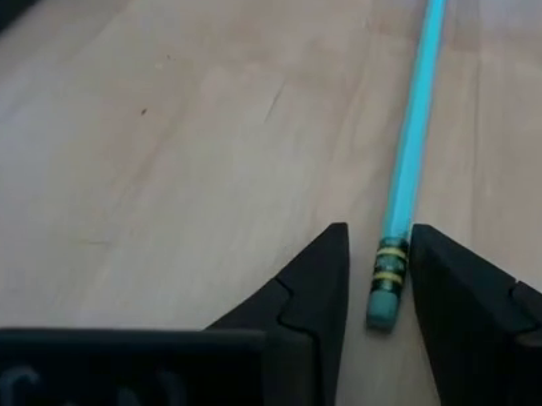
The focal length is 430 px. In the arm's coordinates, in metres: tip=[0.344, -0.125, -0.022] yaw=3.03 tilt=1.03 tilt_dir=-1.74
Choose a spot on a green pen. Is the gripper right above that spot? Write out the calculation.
Green pen: pixel (412, 145)
Spot straight below the gripper: (367, 246)
Offset right in the image ~ 0.010 m
Offset up in the image ~ 0.020 m
Image right, in the arm's axes = (cos(yaw), sin(yaw)) = (cos(3.03), sin(3.03)) = (-0.994, 0.111)
Image up, in the arm's axes = (-sin(yaw), cos(yaw)) = (-0.111, -0.994)
Move = offset right * image right + offset up * image up = 0.010 * (-0.994, 0.111) + 0.020 * (-0.111, -0.994) = (-0.012, -0.019) m
New position = tip + move = (0.344, -0.125) + (-0.012, -0.019) = (0.332, -0.144) m
Distance to move = sqrt((-0.012)**2 + (-0.019)**2) = 0.022 m
Lined up (within 0.02 m)? 0.022 >= 0.02, so no
